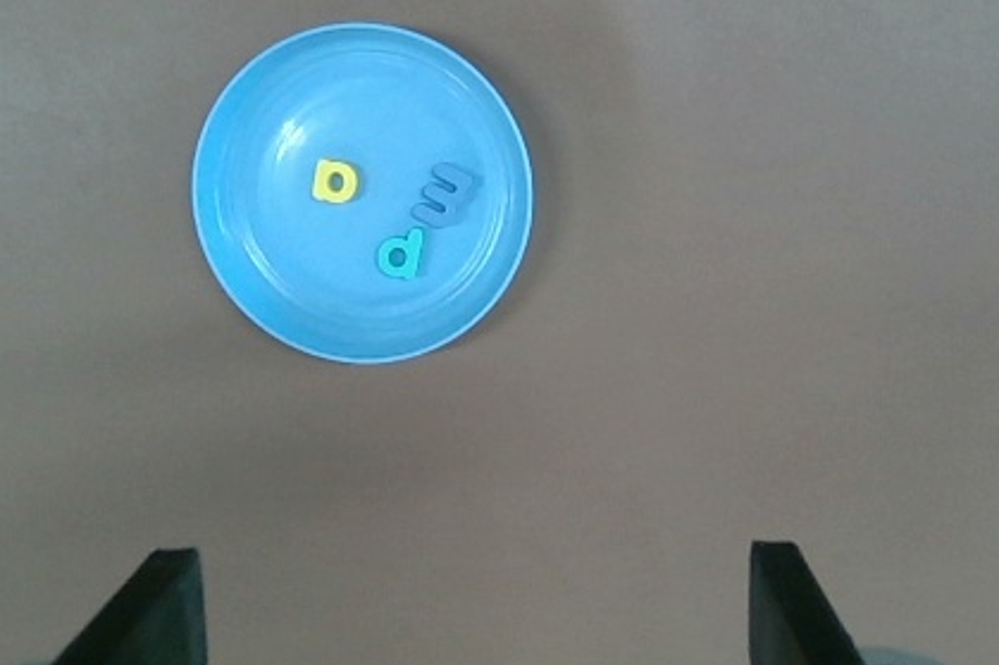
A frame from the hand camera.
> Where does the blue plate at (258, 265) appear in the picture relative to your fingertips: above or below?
above
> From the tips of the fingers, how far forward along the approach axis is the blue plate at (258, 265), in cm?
roughly 39.0 centimeters
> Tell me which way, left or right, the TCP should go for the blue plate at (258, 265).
left
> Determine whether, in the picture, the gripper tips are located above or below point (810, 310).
below
